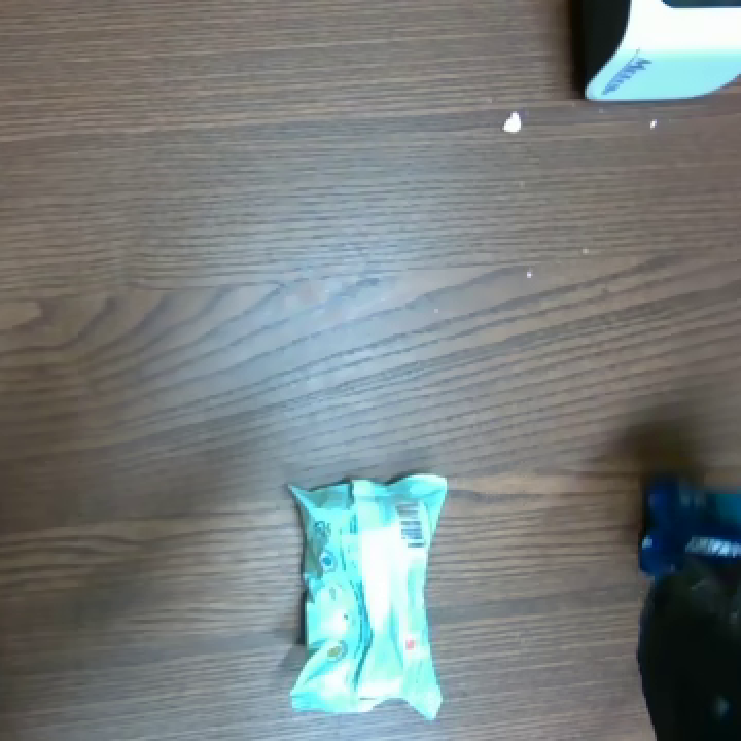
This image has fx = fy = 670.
Relative to the end effector, the blue packet near column 713, row 525 falls on the right.
With respect to the gripper tips, the lateral displacement of the teal packet near column 369, row 521 is 48mm right.
The camera is separated from the blue packet near column 713, row 525 by 360mm.
